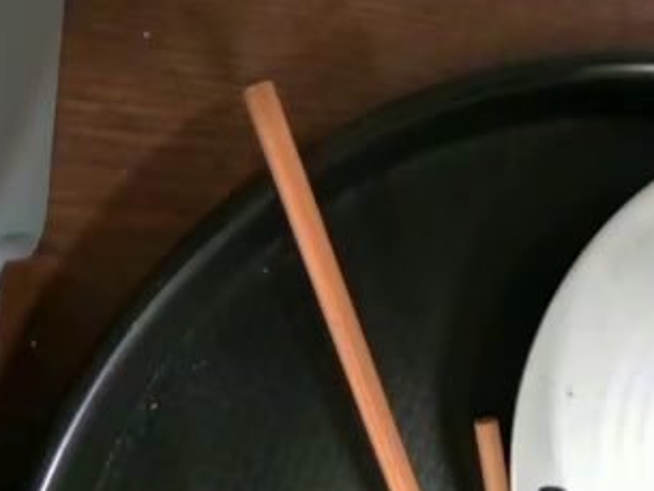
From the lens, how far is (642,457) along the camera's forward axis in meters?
0.205

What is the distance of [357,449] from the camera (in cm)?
19.6

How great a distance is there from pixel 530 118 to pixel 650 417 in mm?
98

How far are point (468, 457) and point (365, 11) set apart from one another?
0.438ft

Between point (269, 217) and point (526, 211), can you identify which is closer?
point (269, 217)

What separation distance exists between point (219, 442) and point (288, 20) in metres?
0.120

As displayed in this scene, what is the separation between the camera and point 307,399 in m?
0.195

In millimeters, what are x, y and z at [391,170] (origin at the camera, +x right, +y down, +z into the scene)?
(19, -21, 199)

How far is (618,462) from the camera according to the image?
0.204m

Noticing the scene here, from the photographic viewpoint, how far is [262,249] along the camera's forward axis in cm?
19.2

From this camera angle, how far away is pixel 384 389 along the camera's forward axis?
7.78 inches

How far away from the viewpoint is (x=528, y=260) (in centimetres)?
20.4

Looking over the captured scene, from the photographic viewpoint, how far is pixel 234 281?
192 millimetres

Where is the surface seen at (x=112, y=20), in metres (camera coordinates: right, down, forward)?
(-0.058, -0.061, 0.196)

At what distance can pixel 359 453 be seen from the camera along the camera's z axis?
0.196m

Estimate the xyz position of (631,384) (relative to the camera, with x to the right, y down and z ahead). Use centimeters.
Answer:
(9.3, 4.3, 20.6)

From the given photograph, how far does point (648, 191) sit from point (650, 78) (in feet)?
0.110

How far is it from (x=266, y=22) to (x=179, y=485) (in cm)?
13.1

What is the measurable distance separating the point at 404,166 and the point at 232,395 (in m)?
0.081

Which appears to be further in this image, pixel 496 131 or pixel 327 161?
pixel 496 131

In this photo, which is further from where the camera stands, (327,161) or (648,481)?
(648,481)
